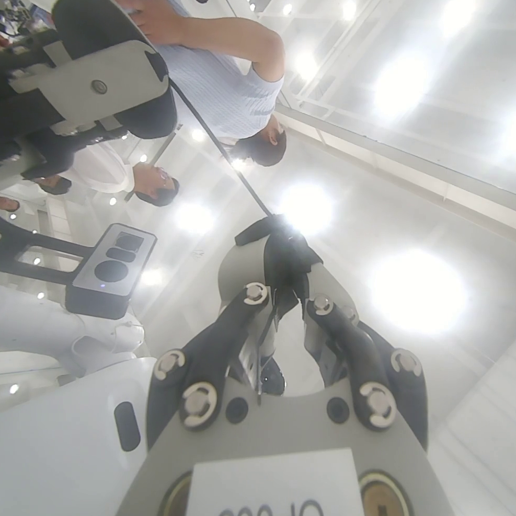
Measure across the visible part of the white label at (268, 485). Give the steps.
Actual span: about 3.4 cm
Endpoints: (191, 485), (358, 485)
Apparent span = 358 - 191 = 167 px
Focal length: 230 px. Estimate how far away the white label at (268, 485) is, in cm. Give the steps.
Depth = focal length * actual span / apparent span = 230 * 3.4 / 167 = 4.7 cm
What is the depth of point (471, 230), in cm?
438.5
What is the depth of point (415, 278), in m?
4.700
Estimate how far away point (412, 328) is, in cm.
469.5
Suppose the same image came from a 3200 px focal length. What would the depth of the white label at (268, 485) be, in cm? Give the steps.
Depth = focal length * actual span / apparent span = 3200 * 3.4 / 167 = 65.1 cm
